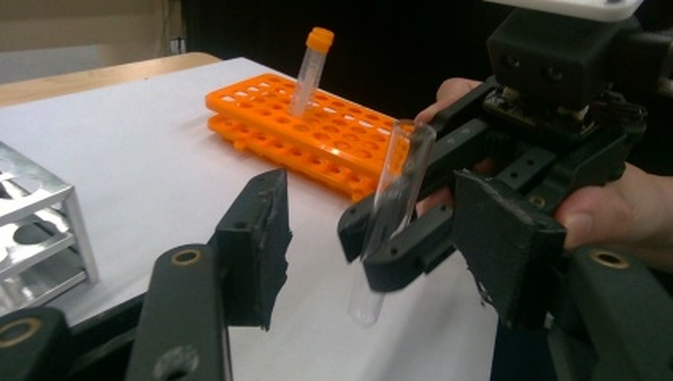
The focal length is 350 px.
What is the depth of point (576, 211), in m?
0.127
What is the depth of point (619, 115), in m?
0.149
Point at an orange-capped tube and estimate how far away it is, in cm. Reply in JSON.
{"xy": [321, 35], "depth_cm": 31.8}
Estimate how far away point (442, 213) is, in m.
0.131
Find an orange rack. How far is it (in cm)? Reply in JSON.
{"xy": [327, 145], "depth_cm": 32.3}
